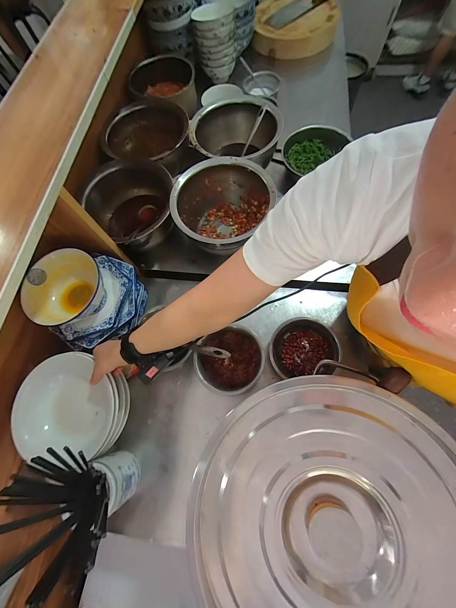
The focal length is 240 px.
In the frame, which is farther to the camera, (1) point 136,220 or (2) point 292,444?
(1) point 136,220

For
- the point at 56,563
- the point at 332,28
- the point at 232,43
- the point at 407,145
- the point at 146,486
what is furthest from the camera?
the point at 332,28

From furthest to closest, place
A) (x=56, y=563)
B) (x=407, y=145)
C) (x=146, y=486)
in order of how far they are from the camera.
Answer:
(x=146, y=486)
(x=56, y=563)
(x=407, y=145)

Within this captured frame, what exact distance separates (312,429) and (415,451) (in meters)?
0.13

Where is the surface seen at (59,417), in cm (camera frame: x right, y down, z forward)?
(-35.6, 24.0, 50.9)

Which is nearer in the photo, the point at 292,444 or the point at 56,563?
the point at 292,444

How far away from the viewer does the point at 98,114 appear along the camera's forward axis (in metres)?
0.79

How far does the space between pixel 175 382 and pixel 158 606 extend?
2.148ft

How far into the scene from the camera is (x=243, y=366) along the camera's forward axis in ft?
1.91

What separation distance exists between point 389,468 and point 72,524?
20.83 inches

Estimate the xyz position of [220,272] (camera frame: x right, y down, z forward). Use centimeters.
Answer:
(-1.0, -4.4, 33.5)

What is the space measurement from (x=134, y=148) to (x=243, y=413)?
35.39 inches

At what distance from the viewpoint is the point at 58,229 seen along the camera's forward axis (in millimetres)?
557

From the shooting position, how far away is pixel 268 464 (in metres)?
0.33

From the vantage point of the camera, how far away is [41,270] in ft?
1.82

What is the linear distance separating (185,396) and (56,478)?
0.27 metres

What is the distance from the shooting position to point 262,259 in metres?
0.28

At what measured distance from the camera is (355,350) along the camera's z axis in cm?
60.2

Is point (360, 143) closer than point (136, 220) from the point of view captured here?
Yes

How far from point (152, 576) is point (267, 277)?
98.0cm

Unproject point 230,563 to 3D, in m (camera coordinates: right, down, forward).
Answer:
(0.003, 0.332, 0.307)

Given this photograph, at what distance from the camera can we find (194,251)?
2.413ft

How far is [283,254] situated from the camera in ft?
0.87
